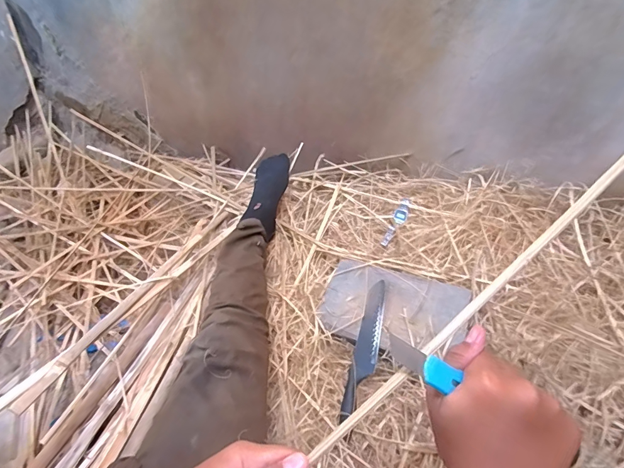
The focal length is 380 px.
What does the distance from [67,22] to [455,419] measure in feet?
4.618

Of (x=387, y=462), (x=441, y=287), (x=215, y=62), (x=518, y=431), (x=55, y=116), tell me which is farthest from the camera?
(x=55, y=116)

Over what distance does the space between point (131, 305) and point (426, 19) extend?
2.799 feet

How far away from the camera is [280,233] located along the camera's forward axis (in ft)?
3.288

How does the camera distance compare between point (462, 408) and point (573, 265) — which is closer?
point (462, 408)

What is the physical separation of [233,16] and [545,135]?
778mm

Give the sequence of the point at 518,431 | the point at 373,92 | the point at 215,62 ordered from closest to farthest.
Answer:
the point at 518,431, the point at 373,92, the point at 215,62

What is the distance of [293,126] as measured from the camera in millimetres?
1104

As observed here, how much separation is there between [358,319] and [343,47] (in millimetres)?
621

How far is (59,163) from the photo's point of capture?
3.958ft

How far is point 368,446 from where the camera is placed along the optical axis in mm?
674

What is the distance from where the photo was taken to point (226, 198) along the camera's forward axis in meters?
1.073

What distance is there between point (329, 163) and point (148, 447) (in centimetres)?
84.1

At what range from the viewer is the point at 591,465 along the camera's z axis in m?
0.677

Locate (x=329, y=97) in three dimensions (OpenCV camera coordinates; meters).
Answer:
(0.042, -0.359, 1.003)

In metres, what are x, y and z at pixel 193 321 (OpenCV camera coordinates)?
(-0.271, 0.198, 0.831)

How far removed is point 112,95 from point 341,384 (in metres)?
1.212

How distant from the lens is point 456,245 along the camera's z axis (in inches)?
34.91

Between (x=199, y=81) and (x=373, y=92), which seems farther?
(x=199, y=81)

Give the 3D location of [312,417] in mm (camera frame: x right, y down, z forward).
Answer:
(-2, 323, 665)

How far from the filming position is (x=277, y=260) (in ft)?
3.203

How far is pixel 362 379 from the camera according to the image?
27.49 inches
